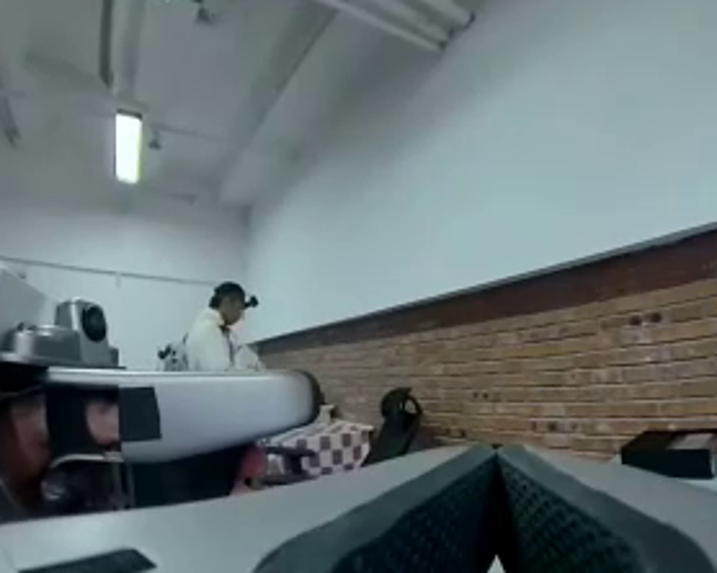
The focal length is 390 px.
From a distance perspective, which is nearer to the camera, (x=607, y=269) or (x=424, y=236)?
(x=607, y=269)

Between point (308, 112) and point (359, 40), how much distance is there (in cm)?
94.3

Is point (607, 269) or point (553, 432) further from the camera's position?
point (553, 432)

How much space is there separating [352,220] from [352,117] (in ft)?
2.62

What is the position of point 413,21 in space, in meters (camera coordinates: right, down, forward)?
(0.200, -1.330, 1.729)

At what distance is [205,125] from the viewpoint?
349.5cm

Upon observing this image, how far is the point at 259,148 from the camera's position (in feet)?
12.28

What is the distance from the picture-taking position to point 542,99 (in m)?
1.25

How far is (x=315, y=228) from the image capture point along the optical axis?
3.09 meters

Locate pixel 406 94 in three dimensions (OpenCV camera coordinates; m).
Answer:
(0.227, -1.114, 2.125)

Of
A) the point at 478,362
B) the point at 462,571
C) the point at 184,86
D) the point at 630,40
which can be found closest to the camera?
the point at 462,571

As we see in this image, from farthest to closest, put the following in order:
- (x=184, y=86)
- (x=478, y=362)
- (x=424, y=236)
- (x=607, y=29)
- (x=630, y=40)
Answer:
(x=184, y=86) → (x=424, y=236) → (x=478, y=362) → (x=607, y=29) → (x=630, y=40)

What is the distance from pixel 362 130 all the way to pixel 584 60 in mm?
1676

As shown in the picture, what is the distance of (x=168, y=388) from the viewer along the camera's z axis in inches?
5.68

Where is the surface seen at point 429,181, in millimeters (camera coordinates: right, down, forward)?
(328, -509, 1844)

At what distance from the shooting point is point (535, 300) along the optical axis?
1395 millimetres

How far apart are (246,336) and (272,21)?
11.103ft

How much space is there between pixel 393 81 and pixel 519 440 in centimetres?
214.1

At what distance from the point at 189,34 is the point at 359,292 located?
1955mm

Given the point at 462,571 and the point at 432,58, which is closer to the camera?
the point at 462,571

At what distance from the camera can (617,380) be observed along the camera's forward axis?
106.7 cm

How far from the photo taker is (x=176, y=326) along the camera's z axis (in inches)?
180.04

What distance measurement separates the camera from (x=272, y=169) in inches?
163.22
